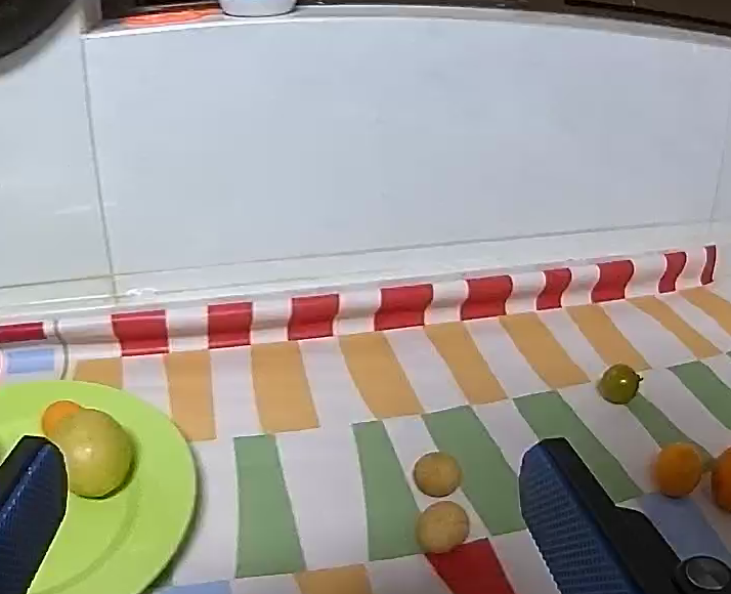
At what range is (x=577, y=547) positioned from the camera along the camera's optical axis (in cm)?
9.2

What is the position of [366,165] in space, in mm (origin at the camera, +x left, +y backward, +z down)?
(-1, -478, -101)

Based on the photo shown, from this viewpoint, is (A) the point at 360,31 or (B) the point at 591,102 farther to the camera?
(B) the point at 591,102

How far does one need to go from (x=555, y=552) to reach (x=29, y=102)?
432 mm

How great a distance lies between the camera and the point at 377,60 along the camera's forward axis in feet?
1.448

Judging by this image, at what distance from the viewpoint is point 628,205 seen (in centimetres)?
56.3

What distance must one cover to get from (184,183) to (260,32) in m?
0.125

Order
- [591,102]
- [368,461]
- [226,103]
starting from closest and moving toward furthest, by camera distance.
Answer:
[368,461] → [226,103] → [591,102]

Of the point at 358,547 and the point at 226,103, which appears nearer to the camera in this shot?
the point at 358,547

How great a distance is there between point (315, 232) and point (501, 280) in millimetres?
162

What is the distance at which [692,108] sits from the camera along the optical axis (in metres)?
0.534

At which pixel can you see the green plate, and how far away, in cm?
(136,539), 29.8 cm

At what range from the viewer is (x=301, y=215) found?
1.583ft

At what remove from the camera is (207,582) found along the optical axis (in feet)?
0.961

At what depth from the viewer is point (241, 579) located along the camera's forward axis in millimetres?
297

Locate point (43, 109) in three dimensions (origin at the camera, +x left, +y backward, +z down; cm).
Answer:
(22.6, -39.0, -13.3)

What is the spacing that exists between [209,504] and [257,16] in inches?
13.01

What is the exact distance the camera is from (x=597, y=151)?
0.527 meters
